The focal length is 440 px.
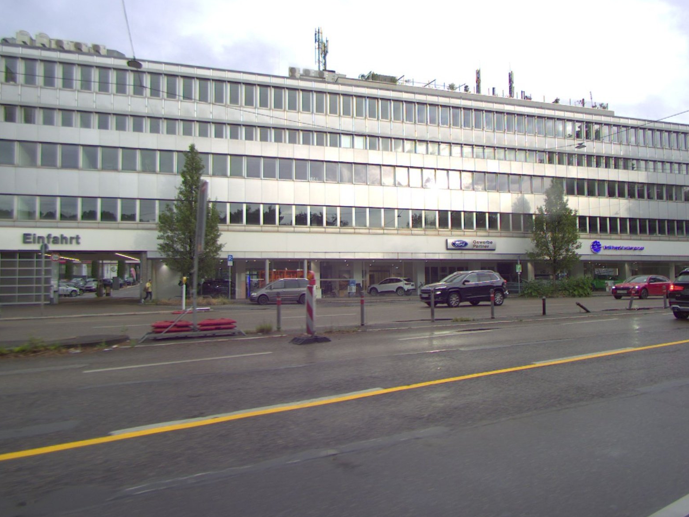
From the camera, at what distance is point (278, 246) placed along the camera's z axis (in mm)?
33565

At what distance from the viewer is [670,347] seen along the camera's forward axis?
26.7 feet

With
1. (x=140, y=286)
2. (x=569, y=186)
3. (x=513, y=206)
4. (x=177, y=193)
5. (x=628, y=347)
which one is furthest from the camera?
(x=569, y=186)

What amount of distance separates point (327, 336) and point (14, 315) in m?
9.51

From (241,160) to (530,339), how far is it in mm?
28408

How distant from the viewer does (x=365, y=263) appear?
4604 cm

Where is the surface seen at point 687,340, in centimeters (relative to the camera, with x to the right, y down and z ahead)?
(705, 161, 901)

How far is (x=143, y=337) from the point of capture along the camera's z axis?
9375 mm

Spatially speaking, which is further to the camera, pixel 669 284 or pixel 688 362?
pixel 669 284

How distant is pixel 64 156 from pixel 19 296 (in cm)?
2511

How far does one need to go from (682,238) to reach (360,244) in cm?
3555

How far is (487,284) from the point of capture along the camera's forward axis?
47.4 ft

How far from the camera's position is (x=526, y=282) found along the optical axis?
3738cm

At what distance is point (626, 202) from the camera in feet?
145

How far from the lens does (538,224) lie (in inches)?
1486

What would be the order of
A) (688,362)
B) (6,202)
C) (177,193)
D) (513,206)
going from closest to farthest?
(688,362)
(177,193)
(6,202)
(513,206)

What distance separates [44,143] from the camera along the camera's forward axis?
31.1m

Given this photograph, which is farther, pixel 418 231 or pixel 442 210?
pixel 442 210

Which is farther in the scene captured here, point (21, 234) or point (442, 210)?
point (442, 210)

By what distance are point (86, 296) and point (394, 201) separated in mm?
25238

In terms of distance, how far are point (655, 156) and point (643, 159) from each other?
133cm

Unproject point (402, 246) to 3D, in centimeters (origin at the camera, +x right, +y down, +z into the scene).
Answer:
(479, -99, 3654)

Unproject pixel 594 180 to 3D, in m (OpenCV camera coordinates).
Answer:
(25.25, -7.59, 44.22)
